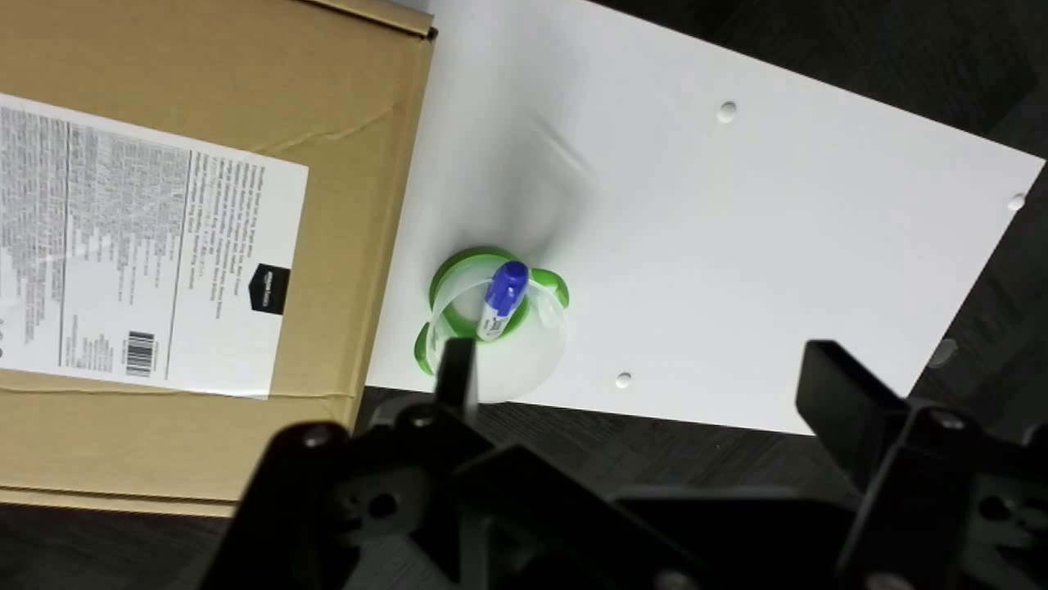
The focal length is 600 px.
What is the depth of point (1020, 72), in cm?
117.7
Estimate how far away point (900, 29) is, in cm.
108.3
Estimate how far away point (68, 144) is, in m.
0.27
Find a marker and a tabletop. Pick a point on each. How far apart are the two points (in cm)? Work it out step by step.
Marker: at (502, 302), depth ≈ 34.4 cm
Tabletop: at (736, 245), depth ≈ 47.3 cm
Gap across the image ≈ 18.4 cm
Depth gap = 47.3 - 34.4 = 12.9 cm
Straight-line distance = √(gap across the image² + depth gap²) = √(18.4² + 12.9²) = 22.5 cm
